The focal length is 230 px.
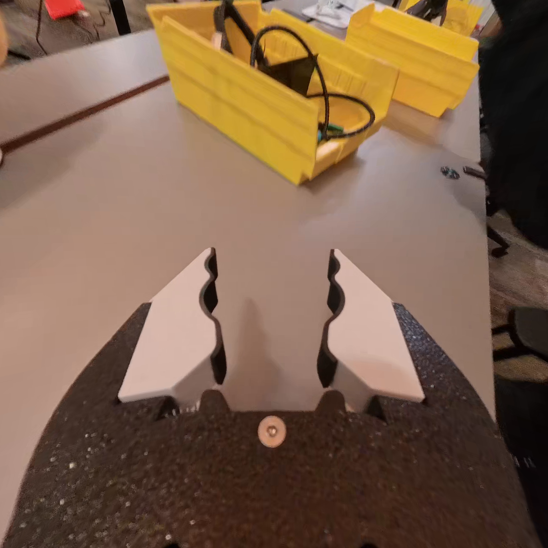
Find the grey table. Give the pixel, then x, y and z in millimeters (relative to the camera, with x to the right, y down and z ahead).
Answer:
(118, 237), at (-161, -38, 239)

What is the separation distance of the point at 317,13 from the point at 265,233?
1042 mm

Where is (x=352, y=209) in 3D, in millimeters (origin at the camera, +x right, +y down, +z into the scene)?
(110, -90, 320)

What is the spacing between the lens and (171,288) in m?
0.10

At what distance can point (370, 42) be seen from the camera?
0.49 meters

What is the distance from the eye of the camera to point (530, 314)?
1.064 feet

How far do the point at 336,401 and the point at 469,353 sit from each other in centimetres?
26.0

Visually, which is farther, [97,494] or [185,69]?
[185,69]

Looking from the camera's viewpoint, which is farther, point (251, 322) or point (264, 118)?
point (264, 118)

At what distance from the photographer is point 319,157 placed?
0.914ft

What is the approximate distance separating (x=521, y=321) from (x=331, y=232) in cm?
29.7

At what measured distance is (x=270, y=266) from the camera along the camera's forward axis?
0.824ft

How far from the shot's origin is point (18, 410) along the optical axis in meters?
0.16

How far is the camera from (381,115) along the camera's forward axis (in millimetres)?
362

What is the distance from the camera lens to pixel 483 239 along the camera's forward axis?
1.084 ft

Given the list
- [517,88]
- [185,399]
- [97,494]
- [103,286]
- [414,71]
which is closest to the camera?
[97,494]

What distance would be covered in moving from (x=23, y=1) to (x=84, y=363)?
3.88m

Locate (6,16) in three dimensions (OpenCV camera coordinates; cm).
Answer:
(-223.6, -215.5, 192.3)
